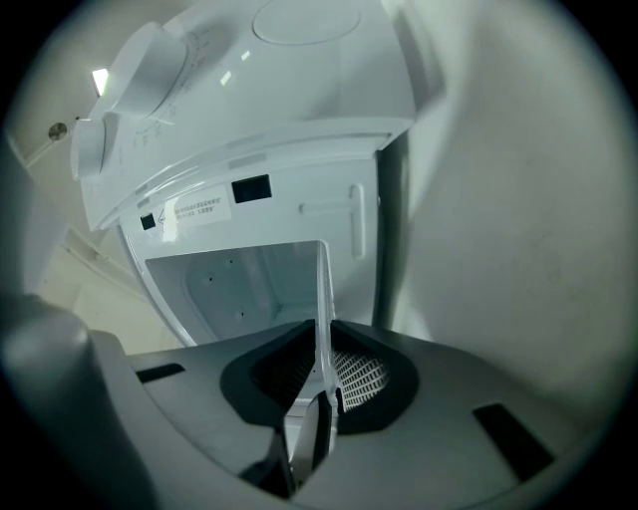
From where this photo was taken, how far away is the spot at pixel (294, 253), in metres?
That's 0.372 metres.
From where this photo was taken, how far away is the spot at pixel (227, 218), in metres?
That's 0.076 metres.
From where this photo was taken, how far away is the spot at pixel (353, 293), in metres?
That's 0.093 metres.
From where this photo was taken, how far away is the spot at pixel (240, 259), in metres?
That's 0.308 metres.
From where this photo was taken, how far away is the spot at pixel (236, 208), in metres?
That's 0.074 metres.
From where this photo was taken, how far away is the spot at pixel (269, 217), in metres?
That's 0.075 metres.
